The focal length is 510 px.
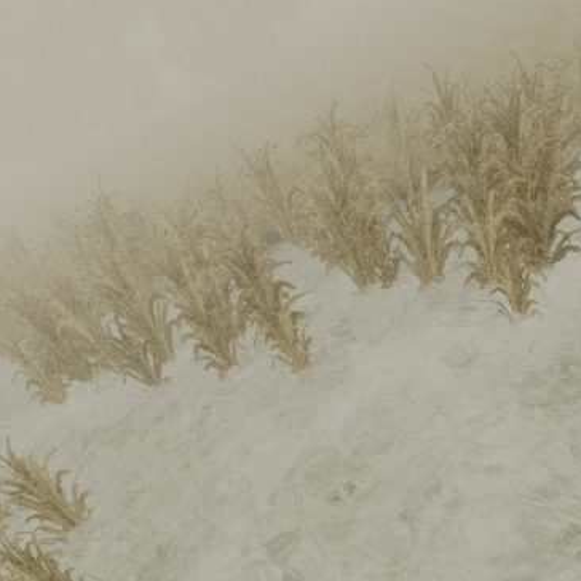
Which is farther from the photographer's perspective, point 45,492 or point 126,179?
point 126,179

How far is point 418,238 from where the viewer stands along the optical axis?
20.7ft

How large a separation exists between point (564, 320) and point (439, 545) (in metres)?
2.98

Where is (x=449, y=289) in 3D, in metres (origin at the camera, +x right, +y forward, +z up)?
(2.12, 6.78, -0.02)

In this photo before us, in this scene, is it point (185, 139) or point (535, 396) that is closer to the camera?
point (535, 396)

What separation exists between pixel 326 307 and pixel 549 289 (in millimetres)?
2962

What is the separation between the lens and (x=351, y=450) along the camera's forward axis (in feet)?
16.9

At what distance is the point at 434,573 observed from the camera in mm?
3828

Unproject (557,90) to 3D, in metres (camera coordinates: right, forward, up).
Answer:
(3.24, 6.43, 2.38)

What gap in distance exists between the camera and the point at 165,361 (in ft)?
23.7

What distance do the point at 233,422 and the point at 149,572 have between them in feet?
6.33

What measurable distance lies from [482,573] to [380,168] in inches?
297

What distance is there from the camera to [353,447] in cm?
518

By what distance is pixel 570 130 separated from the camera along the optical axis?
7500 mm

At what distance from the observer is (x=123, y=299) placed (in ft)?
23.1

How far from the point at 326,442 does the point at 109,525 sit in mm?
2613

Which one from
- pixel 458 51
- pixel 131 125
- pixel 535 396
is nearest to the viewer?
pixel 535 396

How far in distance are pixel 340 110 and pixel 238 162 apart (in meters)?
3.96

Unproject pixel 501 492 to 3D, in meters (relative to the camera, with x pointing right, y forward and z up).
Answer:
(1.84, 4.19, -1.76)

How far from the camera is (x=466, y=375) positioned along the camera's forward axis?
543cm

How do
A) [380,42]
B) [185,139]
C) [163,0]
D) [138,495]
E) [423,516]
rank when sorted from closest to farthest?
1. [423,516]
2. [138,495]
3. [185,139]
4. [380,42]
5. [163,0]

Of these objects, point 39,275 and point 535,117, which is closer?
point 535,117

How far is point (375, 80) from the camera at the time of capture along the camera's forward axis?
17648mm
